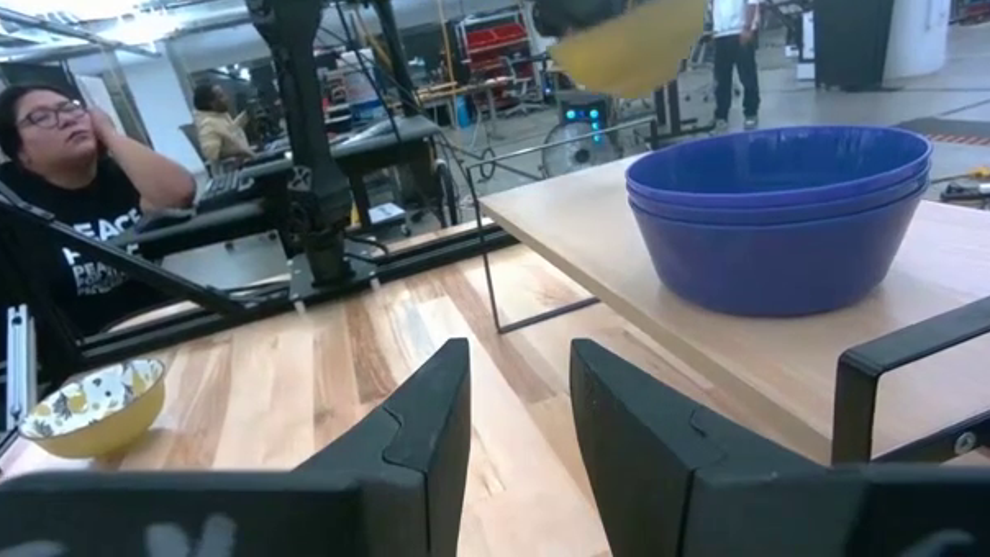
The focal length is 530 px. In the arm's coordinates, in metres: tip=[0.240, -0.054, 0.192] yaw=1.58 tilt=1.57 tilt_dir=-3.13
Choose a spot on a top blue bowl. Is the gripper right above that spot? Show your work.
Top blue bowl: at (785, 166)
Where the gripper would land: below the picture
Offset right in the picture ≈ 0.156 m
Offset up in the picture ≈ 0.183 m
Picture right, in the arm's axes = (cos(yaw), sin(yaw)) = (cos(1.58), sin(1.58)) = (-0.009, 1.000)
Picture up, in the arm's axes = (-sin(yaw), cos(yaw)) = (-1.000, -0.009)
Move = offset right · picture right + offset up · picture up = 0.156 · (-0.009, 1.000) + 0.183 · (-1.000, -0.009) = (-0.184, 0.154) m
Goal = tip + move = (0.240, -0.054) + (-0.184, 0.154) = (0.056, 0.100) m
Distance to move = √((-0.184)² + 0.154²) = 0.240 m
Lined up (within 0.02 m)? 0.240 ≥ 0.02, so no
